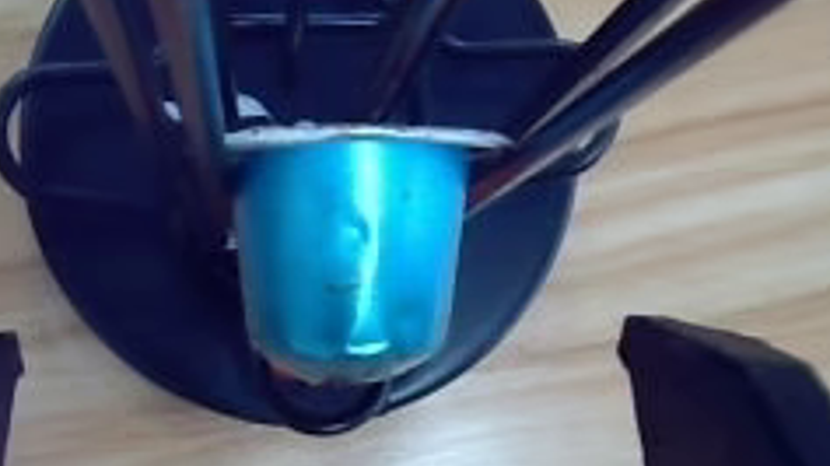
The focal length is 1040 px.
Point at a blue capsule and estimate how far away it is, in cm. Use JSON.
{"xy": [358, 243], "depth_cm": 10.7}
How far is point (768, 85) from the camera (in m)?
0.21
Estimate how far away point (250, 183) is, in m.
0.11
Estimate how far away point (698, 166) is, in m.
0.21
